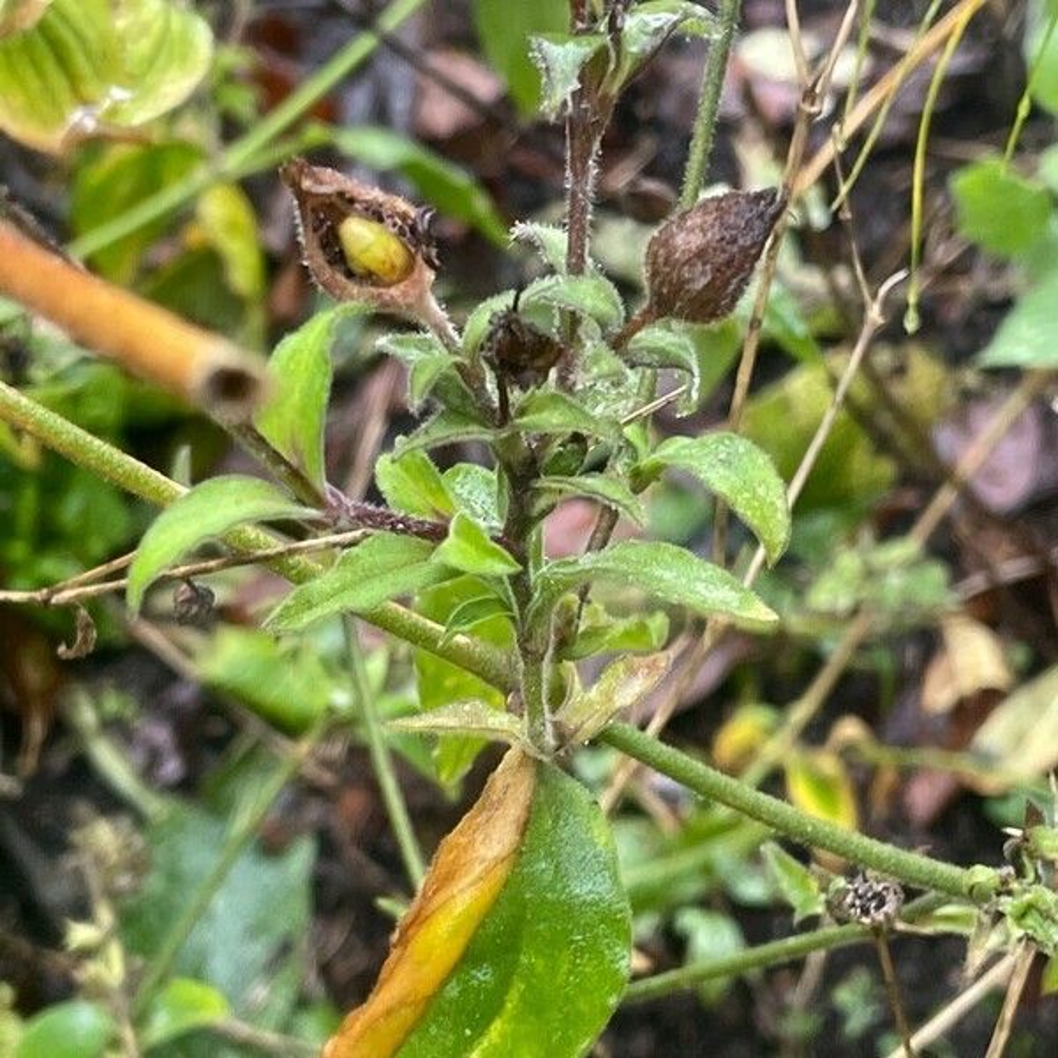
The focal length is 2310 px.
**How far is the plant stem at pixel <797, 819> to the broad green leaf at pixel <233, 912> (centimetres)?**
~17.4 cm

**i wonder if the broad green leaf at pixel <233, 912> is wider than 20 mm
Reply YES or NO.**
YES

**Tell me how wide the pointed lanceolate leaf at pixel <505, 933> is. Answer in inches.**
~0.7 in

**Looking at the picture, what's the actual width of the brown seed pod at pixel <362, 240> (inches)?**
~0.3 in

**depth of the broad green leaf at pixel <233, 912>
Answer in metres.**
~0.357 m

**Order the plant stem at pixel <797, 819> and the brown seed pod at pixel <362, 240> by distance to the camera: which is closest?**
the brown seed pod

